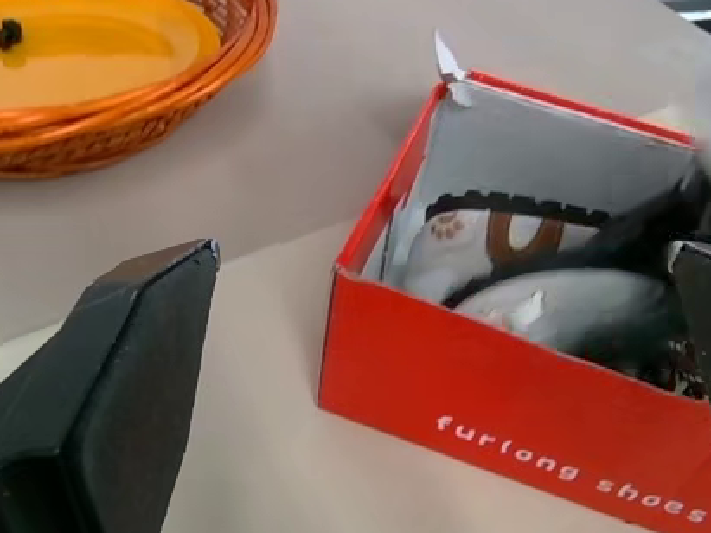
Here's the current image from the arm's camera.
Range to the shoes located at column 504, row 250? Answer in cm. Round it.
31 cm.
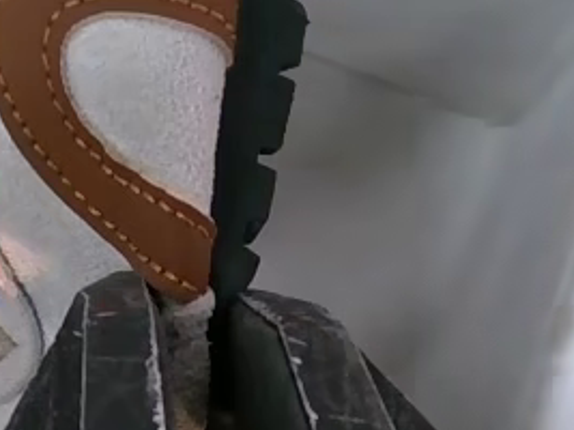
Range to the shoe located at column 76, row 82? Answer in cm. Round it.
10 cm.
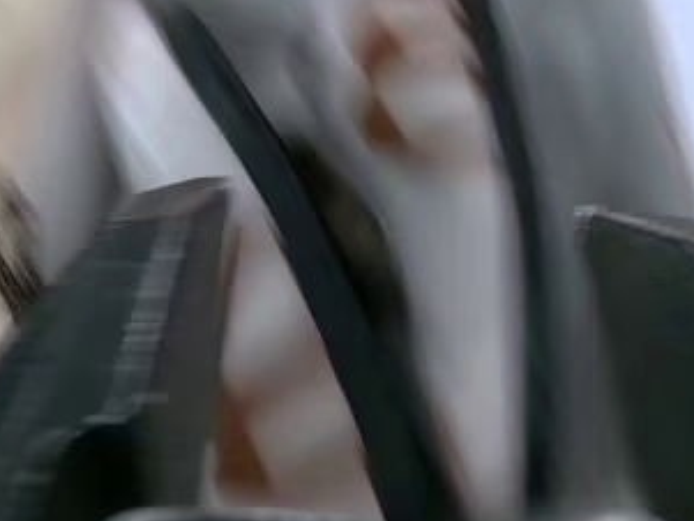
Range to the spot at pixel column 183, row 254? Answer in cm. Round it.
8 cm.
